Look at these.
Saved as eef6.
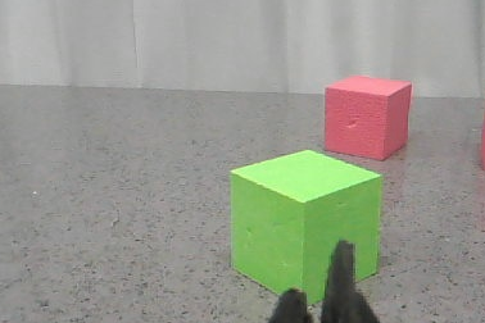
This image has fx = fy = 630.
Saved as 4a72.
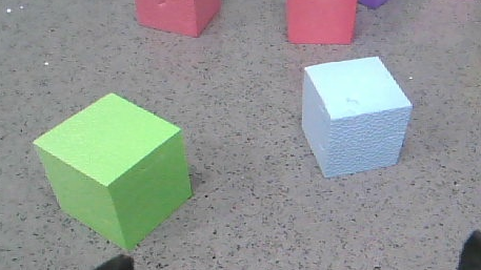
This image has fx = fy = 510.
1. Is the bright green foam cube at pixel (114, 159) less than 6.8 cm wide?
no
